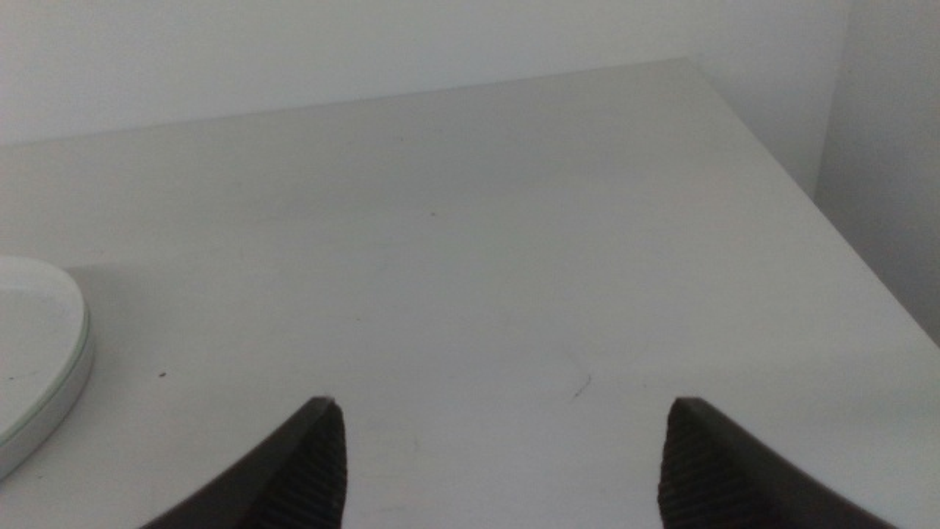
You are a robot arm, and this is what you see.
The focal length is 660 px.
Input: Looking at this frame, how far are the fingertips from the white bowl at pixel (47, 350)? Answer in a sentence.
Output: The white bowl at pixel (47, 350) is located 33.2 centimeters from the end effector's fingertips.
